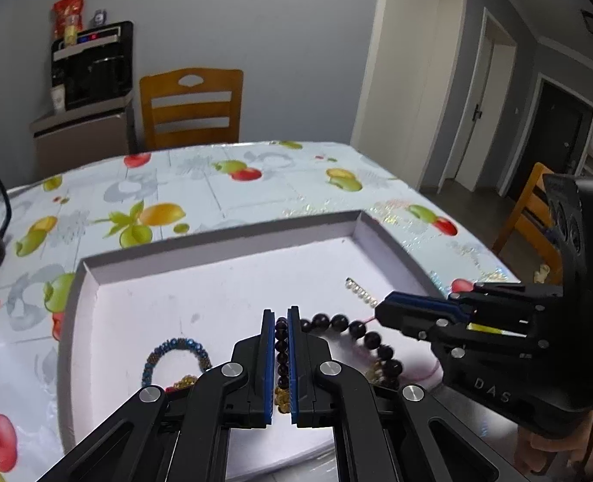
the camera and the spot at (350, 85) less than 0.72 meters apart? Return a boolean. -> false
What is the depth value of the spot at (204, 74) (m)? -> Looks like 0.859 meters.
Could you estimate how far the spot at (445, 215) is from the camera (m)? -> Its depth is about 0.409 meters.
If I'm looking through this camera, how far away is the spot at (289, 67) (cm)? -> It's about 117.0 centimeters away.
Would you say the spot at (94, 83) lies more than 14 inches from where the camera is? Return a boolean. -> true
